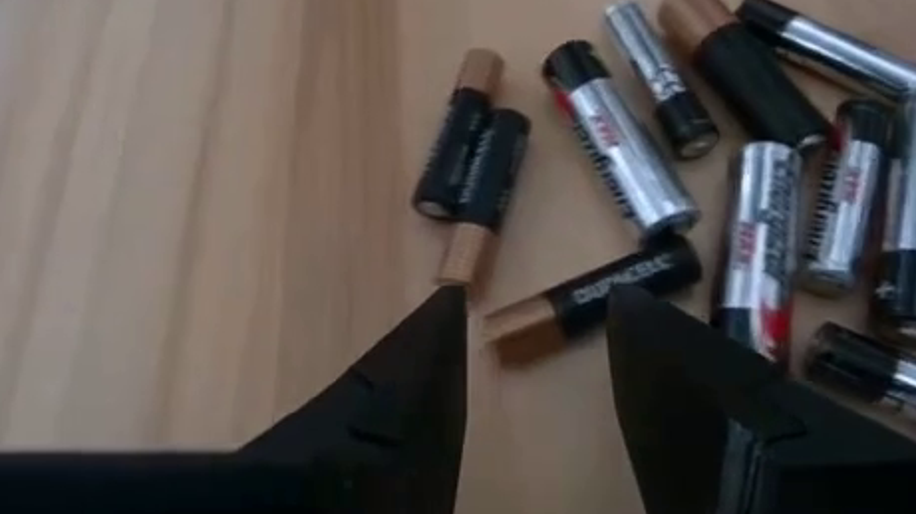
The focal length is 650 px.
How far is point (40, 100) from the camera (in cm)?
17.8
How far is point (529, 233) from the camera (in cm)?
13.8
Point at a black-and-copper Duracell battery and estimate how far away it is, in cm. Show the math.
Position in the image: (738, 68)
Edges: (717, 92), (767, 50)
Span in the image = √((767 - 717)² + (92 - 50)²) = 65 px
Actual span ≈ 1.4 cm
Depth = focal length × actual span / span in the image = 650 × 1.4 / 65 = 14.0 cm
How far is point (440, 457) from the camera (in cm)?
7.8
